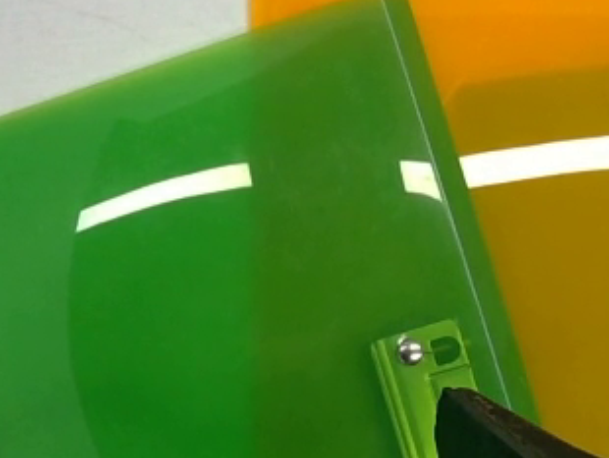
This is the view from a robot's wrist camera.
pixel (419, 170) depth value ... 0.25m.
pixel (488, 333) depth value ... 0.24m.
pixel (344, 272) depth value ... 0.25m.
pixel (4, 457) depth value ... 0.23m.
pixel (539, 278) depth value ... 0.25m.
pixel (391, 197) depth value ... 0.25m.
